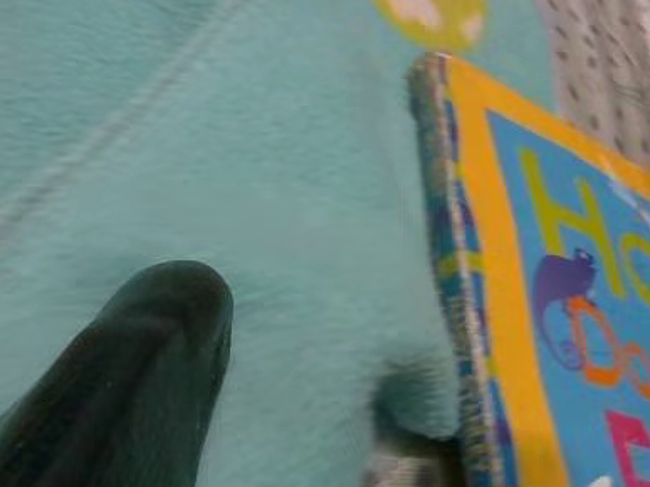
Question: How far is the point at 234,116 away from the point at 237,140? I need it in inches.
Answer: 0.3

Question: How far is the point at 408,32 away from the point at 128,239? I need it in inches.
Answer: 5.2

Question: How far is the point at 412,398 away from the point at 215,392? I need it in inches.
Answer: 1.8

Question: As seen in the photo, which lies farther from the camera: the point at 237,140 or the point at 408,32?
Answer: point at 408,32

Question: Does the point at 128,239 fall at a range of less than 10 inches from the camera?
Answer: Yep.

